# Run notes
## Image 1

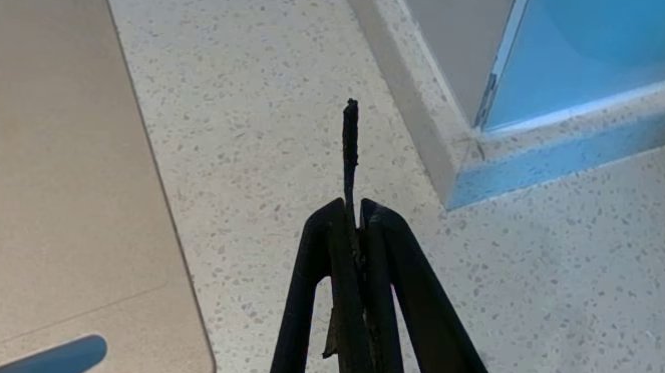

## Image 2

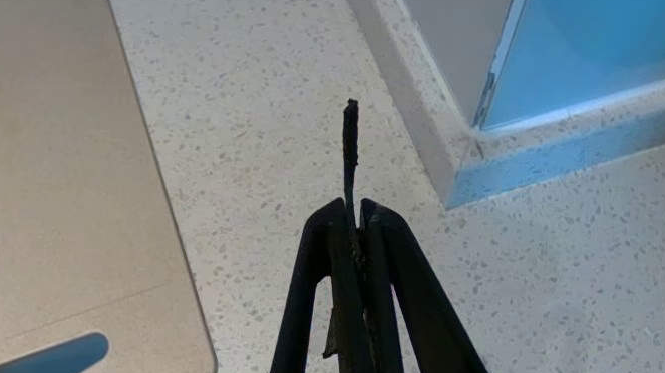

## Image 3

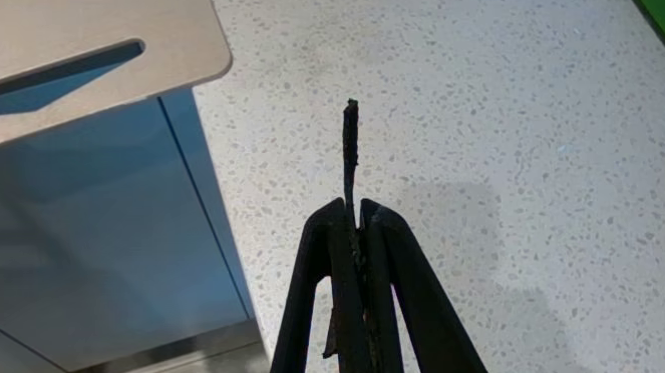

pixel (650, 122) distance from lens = 403 mm.
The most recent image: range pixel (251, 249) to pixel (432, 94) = 152 mm.
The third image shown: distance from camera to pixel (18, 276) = 722 mm.
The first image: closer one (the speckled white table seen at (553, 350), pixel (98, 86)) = The speckled white table seen at (553, 350).
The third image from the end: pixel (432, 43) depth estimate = 355 mm.
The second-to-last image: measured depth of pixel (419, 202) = 376 mm.
